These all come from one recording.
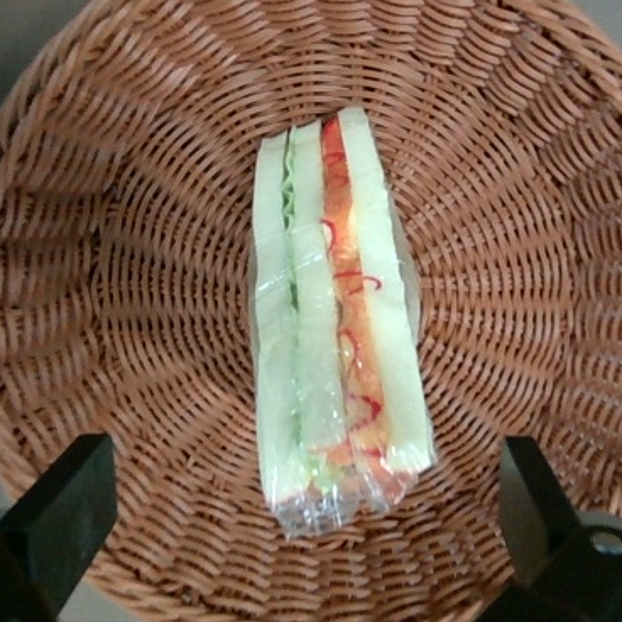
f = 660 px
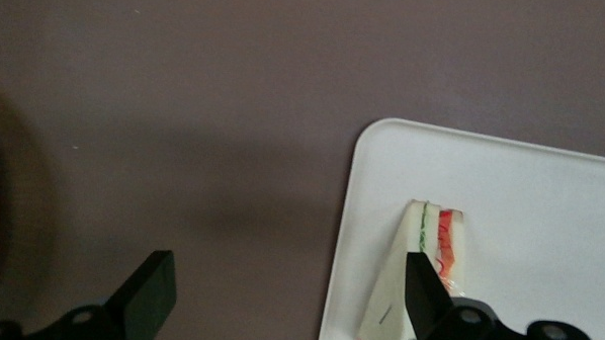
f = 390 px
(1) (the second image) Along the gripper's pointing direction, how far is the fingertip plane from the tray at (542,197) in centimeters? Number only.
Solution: 18.7
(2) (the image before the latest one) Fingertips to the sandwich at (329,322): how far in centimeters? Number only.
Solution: 4.6
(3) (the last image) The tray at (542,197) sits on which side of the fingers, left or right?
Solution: right
